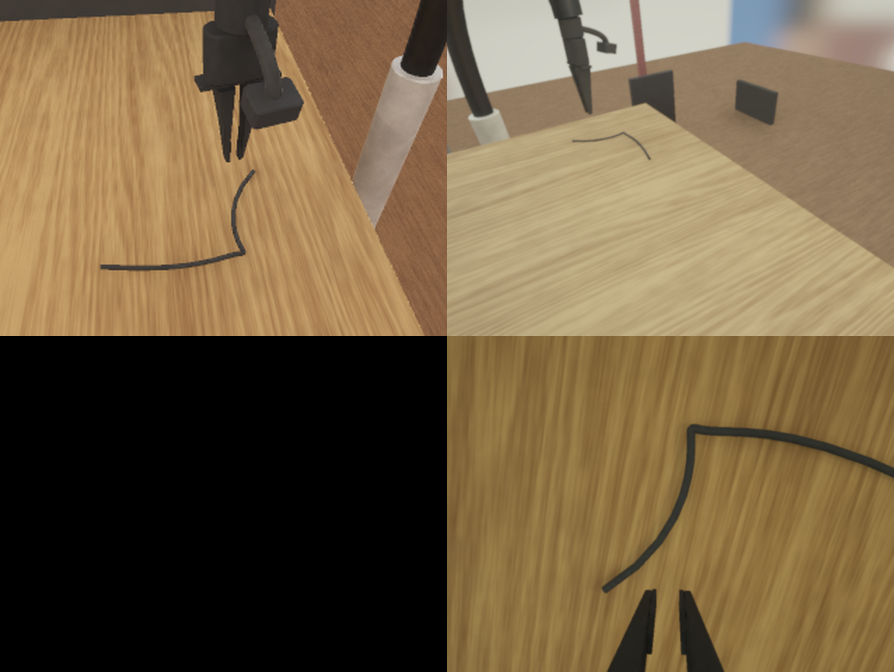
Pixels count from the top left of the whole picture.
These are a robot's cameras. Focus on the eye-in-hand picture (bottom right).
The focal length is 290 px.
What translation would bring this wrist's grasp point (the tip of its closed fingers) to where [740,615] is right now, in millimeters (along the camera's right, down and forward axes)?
(58, 44, 96)

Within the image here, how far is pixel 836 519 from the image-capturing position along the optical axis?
0.220 metres

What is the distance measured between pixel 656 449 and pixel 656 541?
67 mm

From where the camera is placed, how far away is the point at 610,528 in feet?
0.728

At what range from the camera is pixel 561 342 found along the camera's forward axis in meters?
0.193

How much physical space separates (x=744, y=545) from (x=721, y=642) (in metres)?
0.087

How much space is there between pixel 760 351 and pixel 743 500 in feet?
0.329

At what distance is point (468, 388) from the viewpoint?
0.200 metres

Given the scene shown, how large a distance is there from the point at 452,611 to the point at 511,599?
50mm

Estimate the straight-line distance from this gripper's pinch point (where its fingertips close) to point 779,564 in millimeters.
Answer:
121

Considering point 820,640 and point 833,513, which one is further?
point 820,640

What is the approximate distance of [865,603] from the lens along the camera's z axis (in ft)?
0.771

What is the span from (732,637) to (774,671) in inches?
1.94

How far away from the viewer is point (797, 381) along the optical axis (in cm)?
19.8

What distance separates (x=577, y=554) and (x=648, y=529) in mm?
58

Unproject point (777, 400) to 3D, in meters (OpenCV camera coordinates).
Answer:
(0.073, -0.070, 0.201)

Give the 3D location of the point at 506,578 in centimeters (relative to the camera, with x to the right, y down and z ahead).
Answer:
(-13.0, 5.9, 23.2)

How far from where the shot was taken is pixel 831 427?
0.205 metres

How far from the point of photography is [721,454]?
20.9 cm

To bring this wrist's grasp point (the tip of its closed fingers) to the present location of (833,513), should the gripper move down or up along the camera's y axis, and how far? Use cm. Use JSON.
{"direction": "up", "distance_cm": 3.8}

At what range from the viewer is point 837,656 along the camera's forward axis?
0.246m

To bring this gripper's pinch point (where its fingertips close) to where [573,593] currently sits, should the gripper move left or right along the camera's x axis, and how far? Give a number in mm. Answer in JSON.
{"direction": "left", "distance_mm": 76}

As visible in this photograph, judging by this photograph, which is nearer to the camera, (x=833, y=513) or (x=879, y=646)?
(x=833, y=513)

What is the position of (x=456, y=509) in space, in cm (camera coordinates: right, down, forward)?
(-15.9, 0.4, 21.9)
